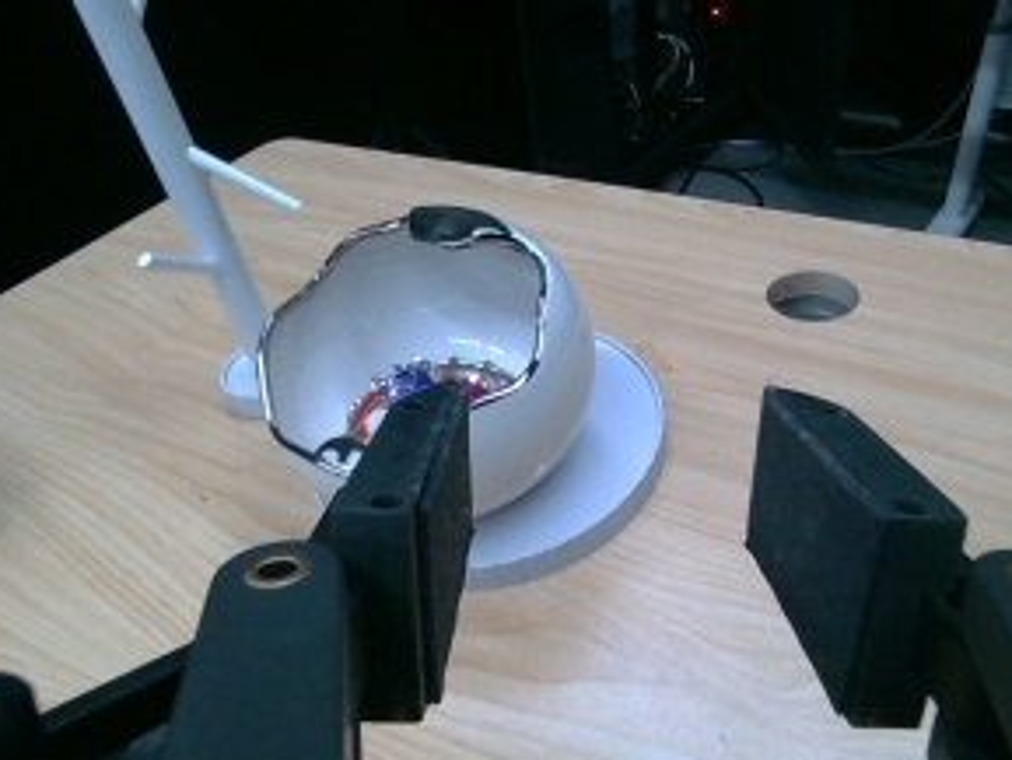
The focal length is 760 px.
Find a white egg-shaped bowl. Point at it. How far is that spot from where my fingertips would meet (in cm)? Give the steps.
Where the fingertips would meet: pixel (612, 464), depth: about 11.2 cm
White egg-shaped bowl: pixel (435, 302), depth: about 36.1 cm
Ahead = object depth - fingertip depth = 36.1 - 11.2 = 24.9 cm
Right of the fingertips: about -6.4 cm
Down from the fingertips: about -6.2 cm
Distance = sqrt(ahead^2 + right^2 + down^2) = sqrt(24.9^2 + (-6.4)^2 + (-6.2)^2) = 26.4 cm
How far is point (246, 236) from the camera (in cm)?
58.0
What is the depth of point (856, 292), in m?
0.426
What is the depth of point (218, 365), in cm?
45.9
